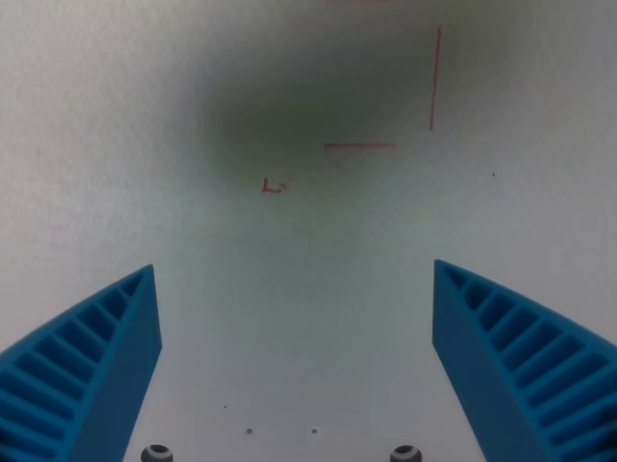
Q1. If I drew a straight line from the spot at pixel (405, 210) to the spot at pixel (350, 207), how long would it be? In meters, please. Return JSON.
A1. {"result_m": 0.027}

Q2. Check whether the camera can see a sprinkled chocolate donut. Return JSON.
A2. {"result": false}

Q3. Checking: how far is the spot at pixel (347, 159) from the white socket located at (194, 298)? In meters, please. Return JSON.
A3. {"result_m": null}

Q4. Could you work out the distance between the spot at pixel (265, 376) and the spot at pixel (367, 292)? In meters, please. Return JSON.
A4. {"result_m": 0.075}

